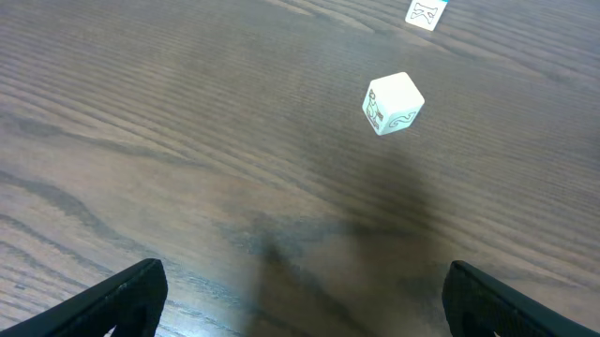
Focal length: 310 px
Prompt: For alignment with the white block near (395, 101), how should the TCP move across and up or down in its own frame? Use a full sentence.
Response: For a straight-on approach to the white block near (395, 101), shift the end effector 6.4 centimetres to the right and 2.2 centimetres up.

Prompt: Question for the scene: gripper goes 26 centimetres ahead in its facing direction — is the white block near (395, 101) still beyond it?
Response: no

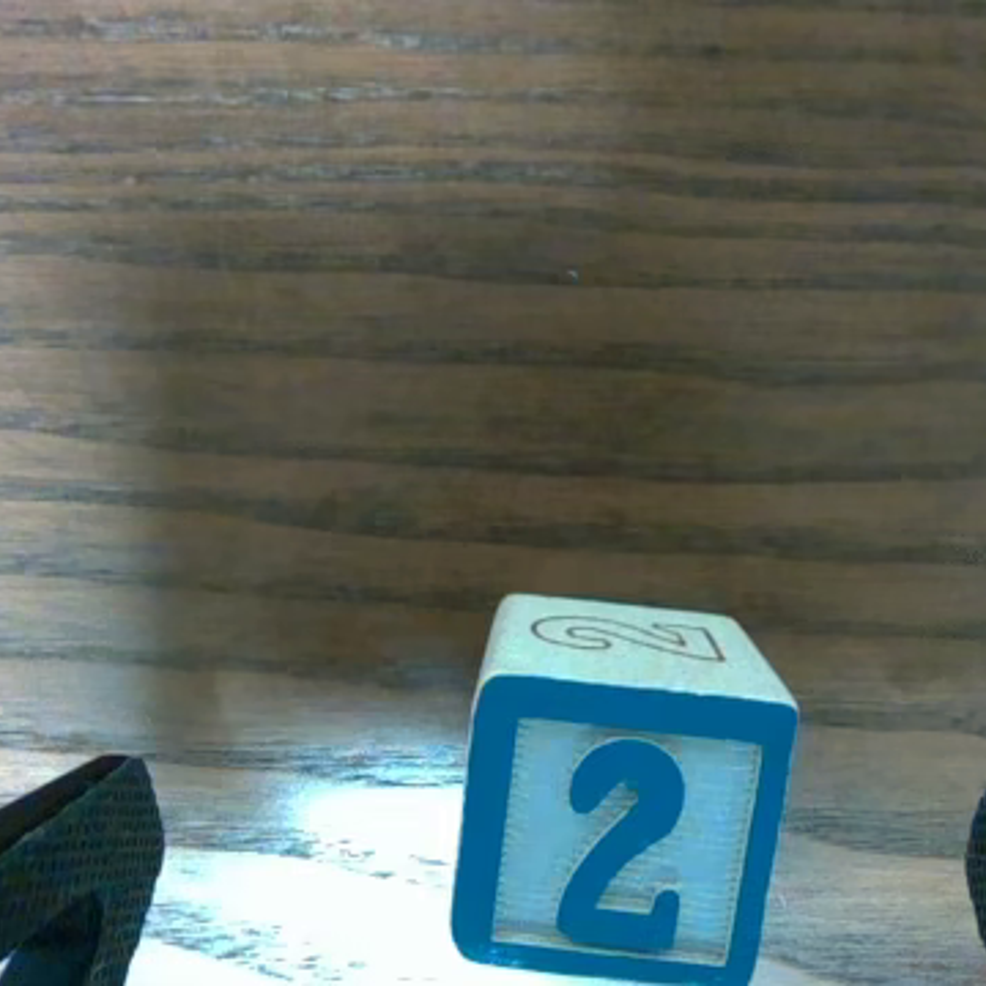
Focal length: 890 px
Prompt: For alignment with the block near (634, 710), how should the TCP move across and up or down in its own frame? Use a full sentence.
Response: For a straight-on approach to the block, shift the end effector 0.8 centimetres to the right and 2.0 centimetres up.

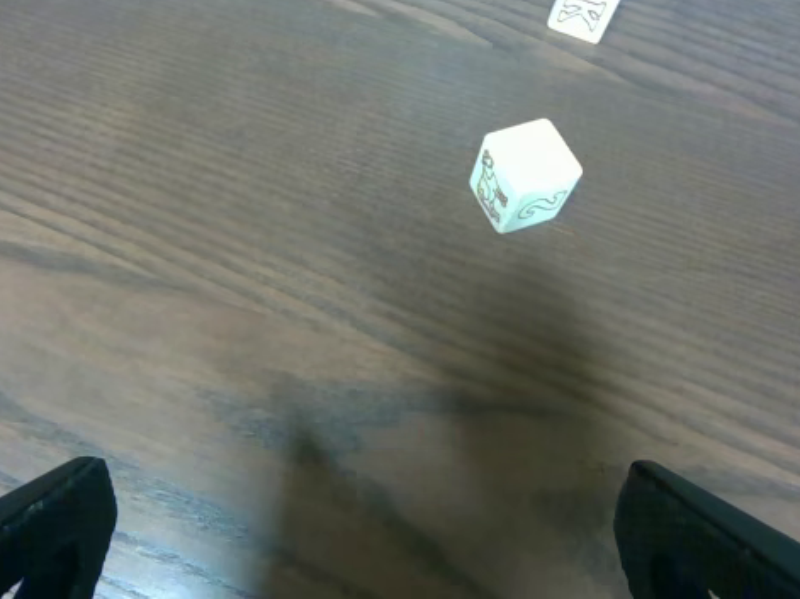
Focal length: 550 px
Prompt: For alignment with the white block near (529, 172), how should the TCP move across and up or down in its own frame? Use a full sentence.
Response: For a straight-on approach to the white block near (529, 172), shift the end effector 6.4 centimetres to the right and 2.2 centimetres up.

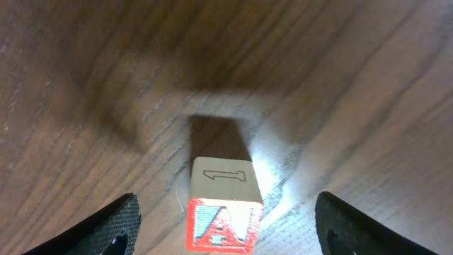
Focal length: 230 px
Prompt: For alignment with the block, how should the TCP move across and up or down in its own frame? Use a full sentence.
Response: For a straight-on approach to the block, shift the end effector 0.1 centimetres to the right and 0.8 centimetres up.

